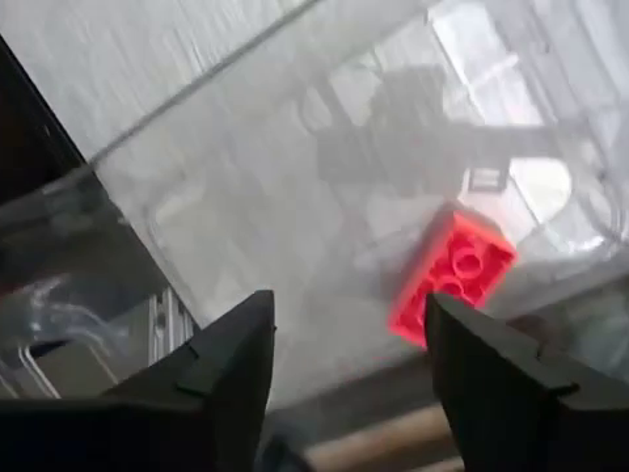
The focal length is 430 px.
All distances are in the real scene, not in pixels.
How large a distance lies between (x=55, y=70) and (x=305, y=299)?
0.630 feet

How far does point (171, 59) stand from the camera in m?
0.22

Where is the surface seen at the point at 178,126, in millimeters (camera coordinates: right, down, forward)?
(-74, -60, 234)

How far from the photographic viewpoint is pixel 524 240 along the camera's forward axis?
8.53 inches

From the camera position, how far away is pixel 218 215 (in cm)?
24.6

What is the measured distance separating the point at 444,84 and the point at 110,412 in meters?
0.20

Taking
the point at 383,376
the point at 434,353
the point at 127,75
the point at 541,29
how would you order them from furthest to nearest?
the point at 383,376 > the point at 127,75 > the point at 541,29 > the point at 434,353

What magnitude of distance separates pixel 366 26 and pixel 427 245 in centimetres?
11.3

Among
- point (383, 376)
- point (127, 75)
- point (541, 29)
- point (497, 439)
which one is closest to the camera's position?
point (497, 439)

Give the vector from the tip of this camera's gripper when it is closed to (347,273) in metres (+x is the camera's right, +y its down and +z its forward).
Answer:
(0.008, 0.003, 0.133)

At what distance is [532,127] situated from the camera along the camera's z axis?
20.0 centimetres

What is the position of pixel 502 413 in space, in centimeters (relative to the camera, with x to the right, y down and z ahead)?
(3.4, 3.2, 7.6)

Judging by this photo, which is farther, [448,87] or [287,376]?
[287,376]

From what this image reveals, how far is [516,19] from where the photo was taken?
18.7cm

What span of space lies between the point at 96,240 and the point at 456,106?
22.4cm

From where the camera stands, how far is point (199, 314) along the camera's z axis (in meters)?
0.27

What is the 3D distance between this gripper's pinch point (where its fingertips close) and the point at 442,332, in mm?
21

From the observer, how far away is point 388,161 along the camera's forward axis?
0.715 ft

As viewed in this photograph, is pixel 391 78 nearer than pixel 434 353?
No

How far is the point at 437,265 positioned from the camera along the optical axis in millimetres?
209

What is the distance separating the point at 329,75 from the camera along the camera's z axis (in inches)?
8.27

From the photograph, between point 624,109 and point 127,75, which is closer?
point 624,109

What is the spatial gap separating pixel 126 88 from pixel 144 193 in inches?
2.31

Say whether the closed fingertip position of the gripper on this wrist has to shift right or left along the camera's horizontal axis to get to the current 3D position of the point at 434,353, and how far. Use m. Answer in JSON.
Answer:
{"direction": "right", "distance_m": 0.019}

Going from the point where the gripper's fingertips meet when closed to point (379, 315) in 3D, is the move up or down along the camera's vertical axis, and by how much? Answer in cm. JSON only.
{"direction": "down", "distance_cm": 2.7}

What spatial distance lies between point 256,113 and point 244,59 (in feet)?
0.09

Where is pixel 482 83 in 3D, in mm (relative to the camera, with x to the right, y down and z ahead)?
(79, -71, 198)
